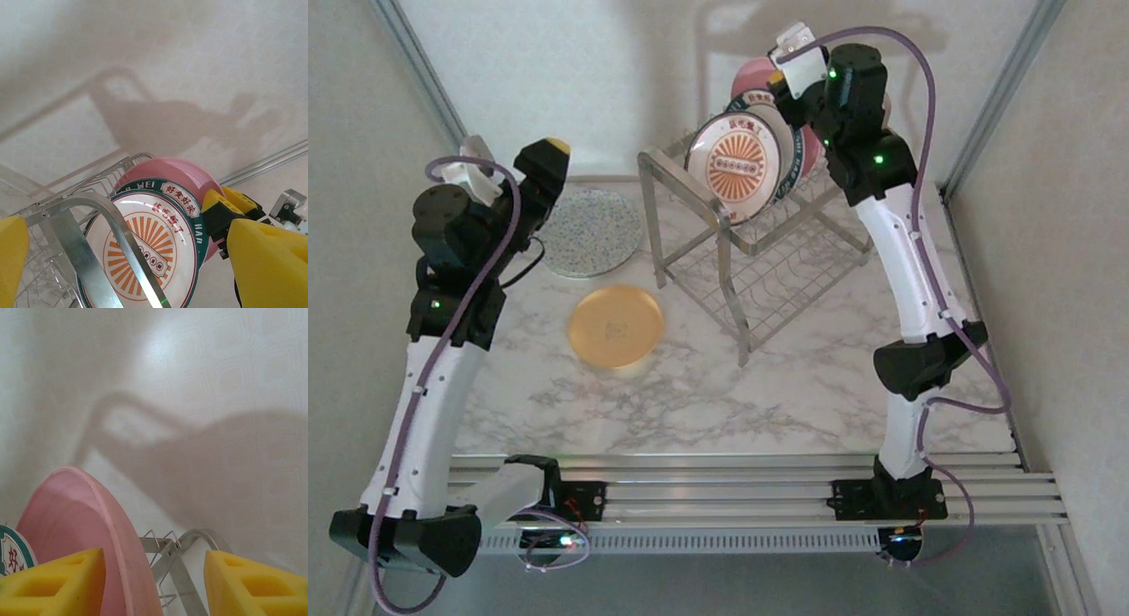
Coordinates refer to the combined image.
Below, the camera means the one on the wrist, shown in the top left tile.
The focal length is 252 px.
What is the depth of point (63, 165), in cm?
69.1
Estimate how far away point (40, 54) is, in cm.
44.8
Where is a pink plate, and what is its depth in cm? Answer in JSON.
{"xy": [178, 174], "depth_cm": 41.2}
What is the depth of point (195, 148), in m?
0.74
